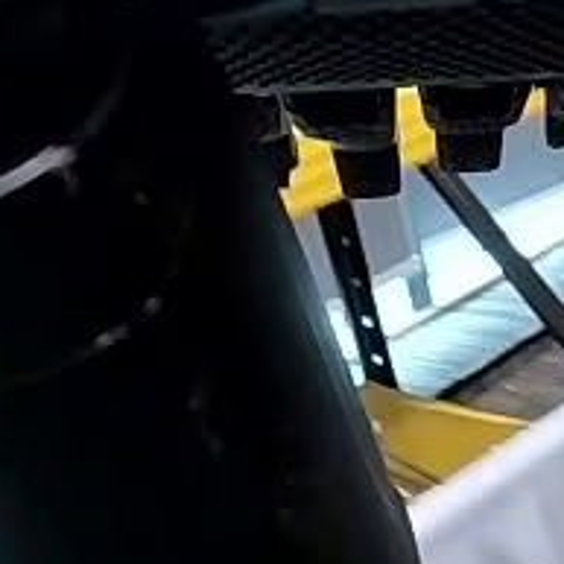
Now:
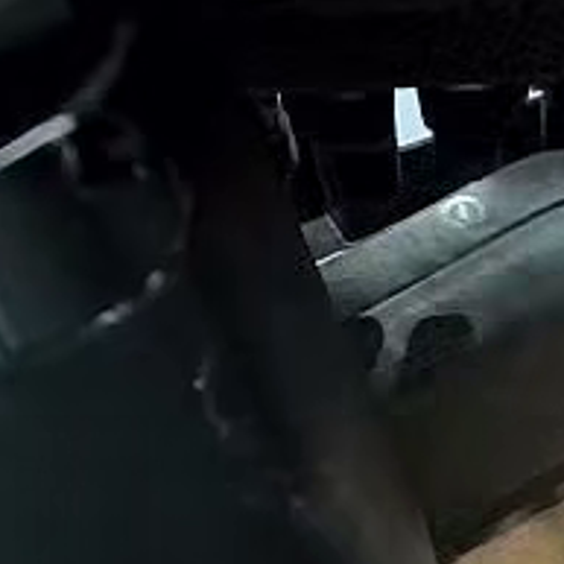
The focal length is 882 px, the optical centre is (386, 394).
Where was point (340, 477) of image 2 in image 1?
on the gripper
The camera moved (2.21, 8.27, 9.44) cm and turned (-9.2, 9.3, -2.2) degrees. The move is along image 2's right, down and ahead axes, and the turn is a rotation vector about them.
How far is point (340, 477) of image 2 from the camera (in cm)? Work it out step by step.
In image 1: it moves with the camera, so can't triangulate
Depth by eye: about 6.7 cm
